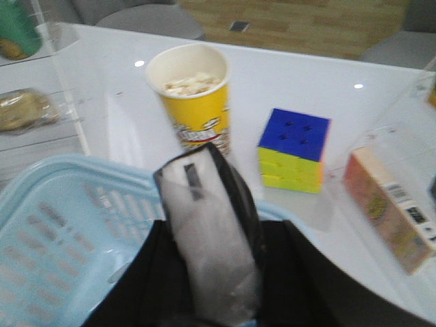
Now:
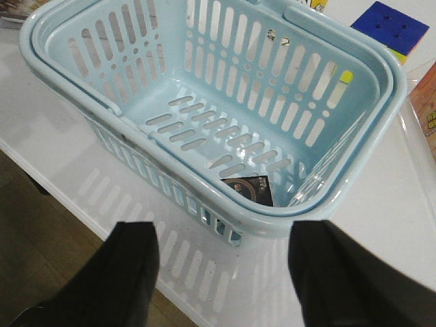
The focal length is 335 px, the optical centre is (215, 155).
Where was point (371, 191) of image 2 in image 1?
hidden
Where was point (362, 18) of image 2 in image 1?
[267, 132]
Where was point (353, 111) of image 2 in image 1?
hidden
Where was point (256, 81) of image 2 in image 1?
hidden
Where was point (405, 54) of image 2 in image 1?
[317, 160]
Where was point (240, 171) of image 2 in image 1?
out of view
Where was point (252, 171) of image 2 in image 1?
out of view
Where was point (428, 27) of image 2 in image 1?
[328, 120]
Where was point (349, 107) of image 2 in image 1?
hidden
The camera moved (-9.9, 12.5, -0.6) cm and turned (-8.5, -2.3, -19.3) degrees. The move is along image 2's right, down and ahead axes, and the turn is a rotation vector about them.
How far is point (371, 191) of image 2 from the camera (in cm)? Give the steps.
Match in image 1: hidden, so can't triangulate
Estimated depth ≈ 44.9 cm
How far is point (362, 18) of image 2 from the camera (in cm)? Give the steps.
Match in image 1: (267, 132)
Lens distortion: small
With the camera's turn undone = (267, 132) rotated by (8.5, 2.3, 19.3) degrees = (295, 103)
Parallax in y = 103 - 18 = 85 px
Pixels from centre = 103 - 155 = -52 px
Depth = (focal length × move down - pixels from centre × move ahead) / parallax = (335 × 12.5 - (-52) × (-0.6)) / 85 = (4187.5 - 31.2) / 85 = 4156.3 / 85 = 48.9 cm
